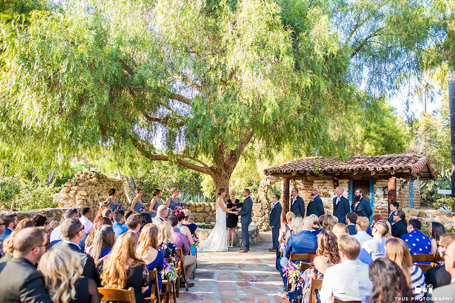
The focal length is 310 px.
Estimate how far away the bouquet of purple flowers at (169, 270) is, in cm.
411.3
